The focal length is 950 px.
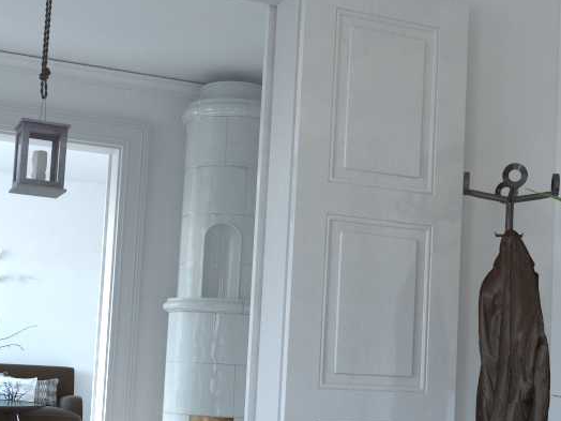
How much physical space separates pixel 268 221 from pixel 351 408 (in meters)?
0.76

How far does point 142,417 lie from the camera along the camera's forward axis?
6086mm

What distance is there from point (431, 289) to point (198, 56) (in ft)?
9.65

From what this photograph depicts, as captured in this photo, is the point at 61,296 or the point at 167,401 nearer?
the point at 167,401

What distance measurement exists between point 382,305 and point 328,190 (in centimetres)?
45

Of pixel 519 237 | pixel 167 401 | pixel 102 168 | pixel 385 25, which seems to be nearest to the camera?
pixel 519 237

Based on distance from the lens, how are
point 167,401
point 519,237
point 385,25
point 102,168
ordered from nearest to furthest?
1. point 519,237
2. point 385,25
3. point 167,401
4. point 102,168

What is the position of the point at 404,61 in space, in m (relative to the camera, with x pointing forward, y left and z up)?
(3.51, -0.45, 0.54)

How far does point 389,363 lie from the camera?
10.9ft

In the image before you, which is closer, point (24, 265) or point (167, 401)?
point (167, 401)

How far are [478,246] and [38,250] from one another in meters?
7.07

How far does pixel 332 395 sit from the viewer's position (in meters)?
3.23

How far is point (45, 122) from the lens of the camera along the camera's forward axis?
4.42 metres

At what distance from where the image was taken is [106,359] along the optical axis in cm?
604

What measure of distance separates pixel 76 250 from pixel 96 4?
5265 millimetres

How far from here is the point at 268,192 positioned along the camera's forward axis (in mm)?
3560

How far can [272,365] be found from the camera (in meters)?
3.33

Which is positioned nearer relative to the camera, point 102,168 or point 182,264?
point 182,264

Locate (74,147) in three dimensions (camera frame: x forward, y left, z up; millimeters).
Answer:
(6268, 1355, 413)

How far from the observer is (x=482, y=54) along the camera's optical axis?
3.74 m

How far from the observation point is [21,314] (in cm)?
973

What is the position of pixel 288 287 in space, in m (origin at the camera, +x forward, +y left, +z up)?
(3.24, -0.03, -0.26)

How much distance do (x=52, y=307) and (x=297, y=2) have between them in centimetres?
705
